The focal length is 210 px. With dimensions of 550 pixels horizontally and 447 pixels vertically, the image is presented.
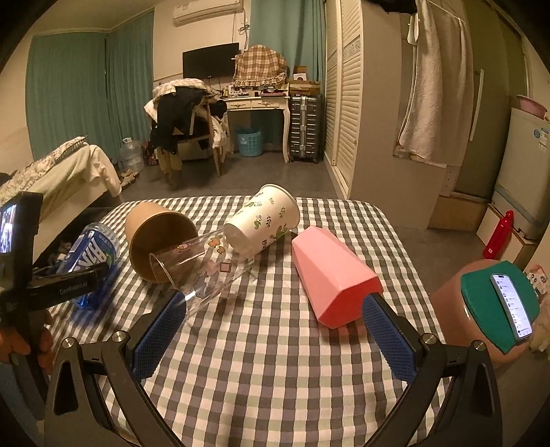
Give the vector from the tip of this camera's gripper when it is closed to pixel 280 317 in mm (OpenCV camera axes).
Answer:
(4, 49, 68)

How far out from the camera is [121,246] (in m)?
0.29

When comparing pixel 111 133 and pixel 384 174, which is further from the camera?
pixel 111 133

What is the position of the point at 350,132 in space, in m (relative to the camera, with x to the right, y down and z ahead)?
(0.494, -0.647, 1.234)

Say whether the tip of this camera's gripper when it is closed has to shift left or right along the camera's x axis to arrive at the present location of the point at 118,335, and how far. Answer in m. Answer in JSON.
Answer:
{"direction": "left", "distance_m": 0.063}

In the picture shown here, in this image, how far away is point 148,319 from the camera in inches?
2.91

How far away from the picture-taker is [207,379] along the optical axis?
0.14 metres

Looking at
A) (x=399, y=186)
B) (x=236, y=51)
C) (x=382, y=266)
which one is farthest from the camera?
(x=236, y=51)

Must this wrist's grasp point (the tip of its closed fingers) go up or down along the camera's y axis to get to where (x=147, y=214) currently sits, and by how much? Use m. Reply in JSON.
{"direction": "up", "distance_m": 0.055}

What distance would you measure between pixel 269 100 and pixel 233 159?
796 mm

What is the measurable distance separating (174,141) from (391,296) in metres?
1.69

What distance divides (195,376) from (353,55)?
165.1 cm

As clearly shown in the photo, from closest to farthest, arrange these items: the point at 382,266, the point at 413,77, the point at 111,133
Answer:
the point at 382,266 → the point at 413,77 → the point at 111,133

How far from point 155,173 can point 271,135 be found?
1425mm

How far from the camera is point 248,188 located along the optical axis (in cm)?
166.3

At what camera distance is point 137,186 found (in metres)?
1.80

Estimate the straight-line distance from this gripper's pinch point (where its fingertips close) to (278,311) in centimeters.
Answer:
8.6

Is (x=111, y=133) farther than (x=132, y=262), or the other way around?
(x=111, y=133)

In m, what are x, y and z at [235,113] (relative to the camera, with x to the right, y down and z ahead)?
(-0.485, -1.412, 2.246)

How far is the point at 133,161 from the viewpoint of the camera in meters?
2.09

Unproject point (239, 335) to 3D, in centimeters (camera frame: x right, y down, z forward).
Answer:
(-3.4, 9.7, 18.0)

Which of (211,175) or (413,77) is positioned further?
(211,175)

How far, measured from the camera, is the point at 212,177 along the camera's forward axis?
1858mm

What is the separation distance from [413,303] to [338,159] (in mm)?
1700

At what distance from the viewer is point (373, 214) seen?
35.1cm

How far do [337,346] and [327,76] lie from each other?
2.52m

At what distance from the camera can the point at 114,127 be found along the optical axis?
2406 millimetres
